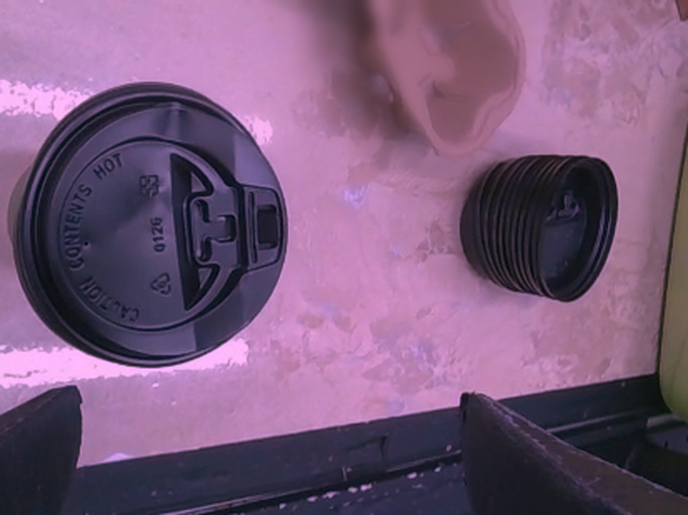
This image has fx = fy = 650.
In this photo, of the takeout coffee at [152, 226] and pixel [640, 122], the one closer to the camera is the takeout coffee at [152, 226].
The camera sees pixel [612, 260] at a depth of 0.55 meters.
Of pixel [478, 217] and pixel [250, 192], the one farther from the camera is pixel [478, 217].
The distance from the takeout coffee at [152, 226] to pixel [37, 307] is 0.04 meters.
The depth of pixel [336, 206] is 0.38 meters.
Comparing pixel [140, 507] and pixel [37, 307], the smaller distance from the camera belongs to pixel [37, 307].
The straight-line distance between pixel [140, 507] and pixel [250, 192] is 0.20 meters.
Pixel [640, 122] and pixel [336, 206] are 0.32 meters apart.
